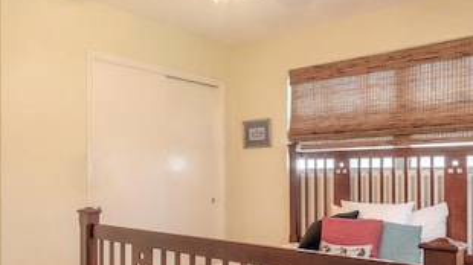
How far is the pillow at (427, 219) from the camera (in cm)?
278.9
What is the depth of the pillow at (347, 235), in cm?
262.5
